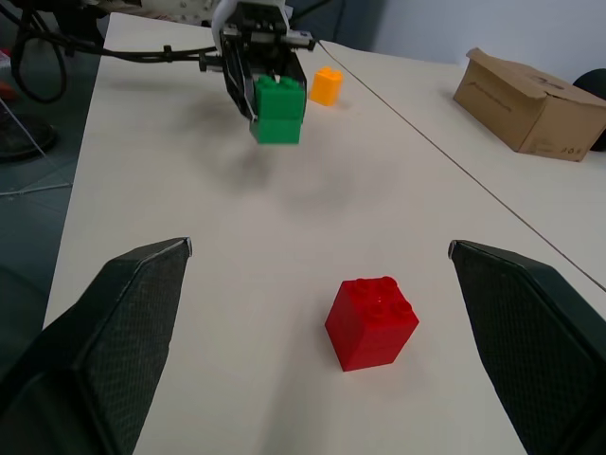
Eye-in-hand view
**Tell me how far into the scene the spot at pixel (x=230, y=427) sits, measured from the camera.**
~6.1 inches.

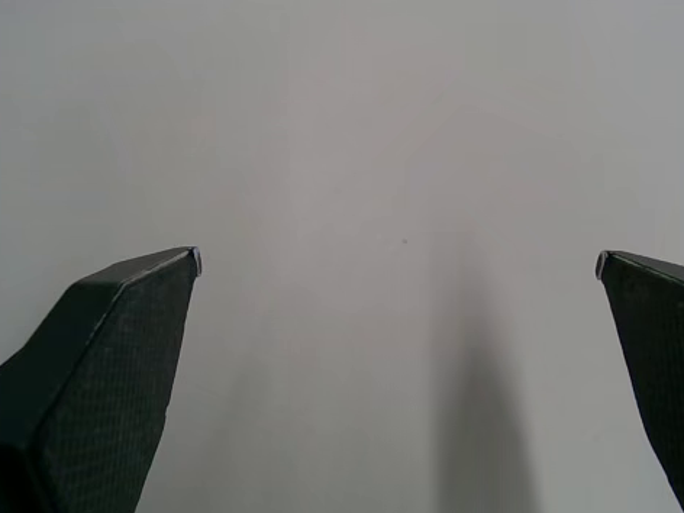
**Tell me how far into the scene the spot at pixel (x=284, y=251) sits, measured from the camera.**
~5.5 inches.

